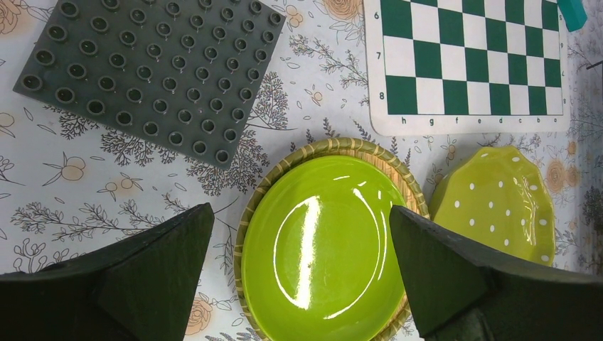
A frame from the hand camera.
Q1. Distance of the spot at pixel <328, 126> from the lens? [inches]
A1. Around 10.2 in

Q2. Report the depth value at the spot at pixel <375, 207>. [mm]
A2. Around 256 mm

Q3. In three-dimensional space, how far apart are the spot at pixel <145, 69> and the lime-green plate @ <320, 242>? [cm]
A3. Around 17.3 cm

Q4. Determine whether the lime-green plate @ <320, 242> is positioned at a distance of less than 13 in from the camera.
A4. Yes

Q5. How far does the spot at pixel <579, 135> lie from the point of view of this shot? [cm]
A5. Around 42.2 cm

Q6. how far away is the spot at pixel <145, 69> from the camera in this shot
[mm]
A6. Around 195 mm

